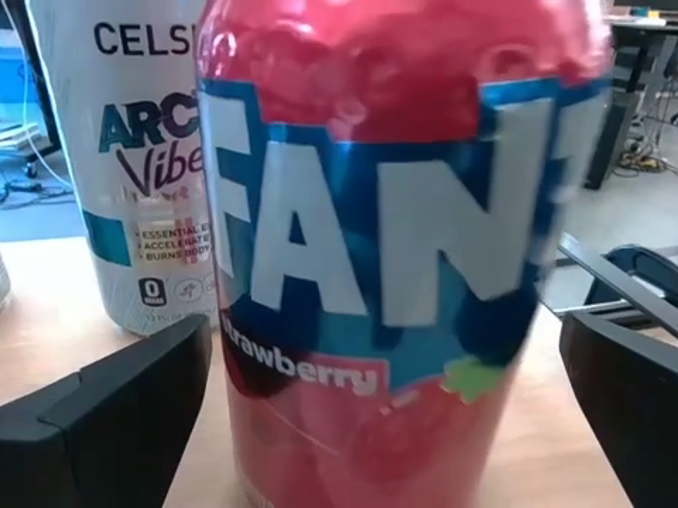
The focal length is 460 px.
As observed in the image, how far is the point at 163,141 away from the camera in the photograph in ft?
0.417

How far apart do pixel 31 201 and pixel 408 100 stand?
125.52 inches

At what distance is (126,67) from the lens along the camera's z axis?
0.116m

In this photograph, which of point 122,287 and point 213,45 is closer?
point 213,45

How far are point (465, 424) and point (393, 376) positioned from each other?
0.020 meters

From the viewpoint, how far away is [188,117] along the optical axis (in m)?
0.126

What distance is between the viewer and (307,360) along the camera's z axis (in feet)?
0.232

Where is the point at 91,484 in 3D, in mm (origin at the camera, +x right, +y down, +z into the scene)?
(-35, 33, 65)

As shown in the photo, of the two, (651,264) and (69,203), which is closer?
(651,264)

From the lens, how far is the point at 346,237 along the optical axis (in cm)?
5.9

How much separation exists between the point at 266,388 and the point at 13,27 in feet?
12.450

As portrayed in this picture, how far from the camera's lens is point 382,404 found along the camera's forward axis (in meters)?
0.072

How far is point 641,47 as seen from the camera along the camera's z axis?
140.96 inches

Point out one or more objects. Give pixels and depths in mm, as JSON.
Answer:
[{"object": "red Fanta can", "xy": [399, 254], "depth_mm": 59}]

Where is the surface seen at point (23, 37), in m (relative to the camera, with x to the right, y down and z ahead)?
(-1.995, -1.370, 2.893)

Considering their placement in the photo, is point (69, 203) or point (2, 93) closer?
point (69, 203)

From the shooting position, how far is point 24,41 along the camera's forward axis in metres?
2.903

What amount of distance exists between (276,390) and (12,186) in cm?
344.5
